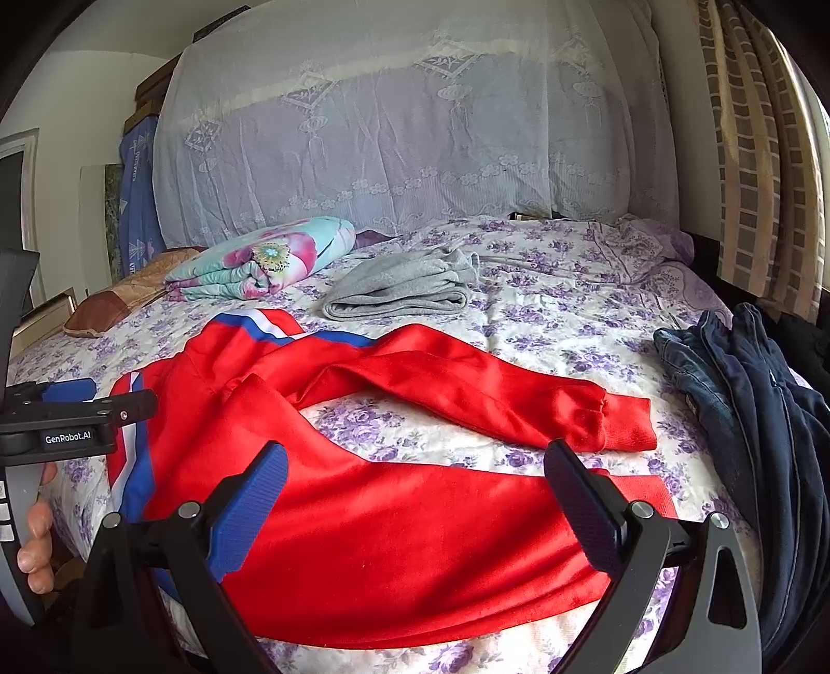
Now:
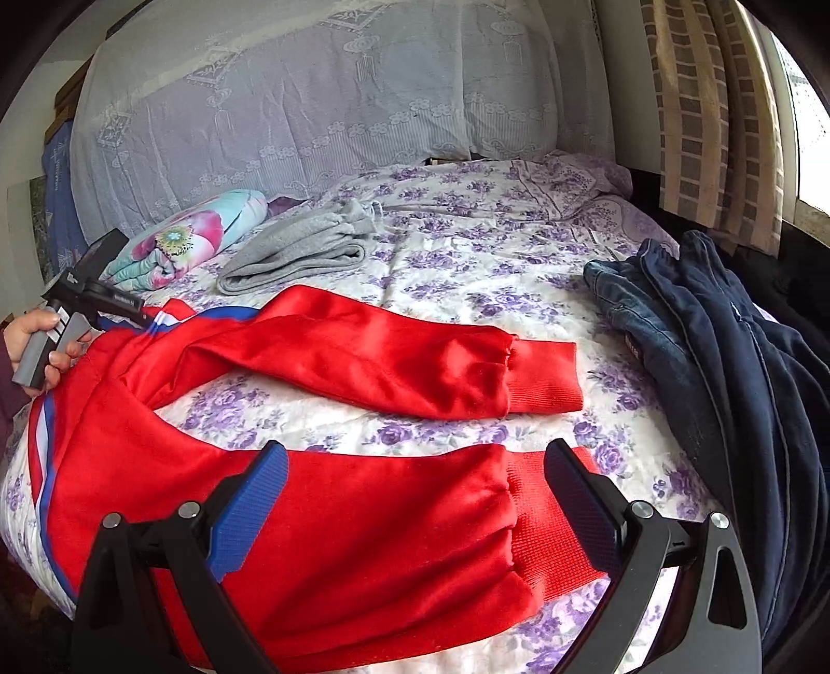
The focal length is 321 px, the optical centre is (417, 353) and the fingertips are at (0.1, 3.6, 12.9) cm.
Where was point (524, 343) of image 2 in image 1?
[612, 396]
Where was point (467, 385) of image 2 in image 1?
[575, 425]
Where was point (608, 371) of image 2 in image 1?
[672, 423]
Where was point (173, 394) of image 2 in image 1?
[299, 404]
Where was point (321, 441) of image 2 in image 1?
[462, 460]
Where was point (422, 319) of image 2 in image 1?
[526, 368]
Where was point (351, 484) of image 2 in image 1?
[493, 495]
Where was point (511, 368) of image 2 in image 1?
[605, 415]
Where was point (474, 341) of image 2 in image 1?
[576, 392]
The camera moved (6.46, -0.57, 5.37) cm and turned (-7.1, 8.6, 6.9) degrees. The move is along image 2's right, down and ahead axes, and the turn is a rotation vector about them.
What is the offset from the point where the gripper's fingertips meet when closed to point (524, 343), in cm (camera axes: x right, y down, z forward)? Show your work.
Same point in image 1: (612, 396)
Lens distortion: too large to triangulate
Depth by eye ≈ 23.7 cm
Right of the camera ≈ 8.2 cm
Down from the camera ≈ -0.8 cm
Offset = (right, down, depth) - fingertips = (8.2, -0.8, 23.7) - (0.1, 3.6, 12.9) = (8.1, -4.4, 10.8) cm
Between the fingers? no
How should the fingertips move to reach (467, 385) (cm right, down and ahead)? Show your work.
Same point in image 1: (575, 425)
Lens distortion: too large to triangulate
Depth by eye ≈ 20.5 cm
Right of the camera = (x - centre x) × depth / focal length = (467 - 417) × 20.5 / 321 = 3.2 cm
Down from the camera = (y - centre y) × depth / focal length = (385 - 353) × 20.5 / 321 = 2.0 cm
Offset = (right, down, depth) - fingertips = (3.2, 2.0, 20.5) - (0.1, 3.6, 12.9) = (3.1, -1.6, 7.6) cm
Between the fingers? no
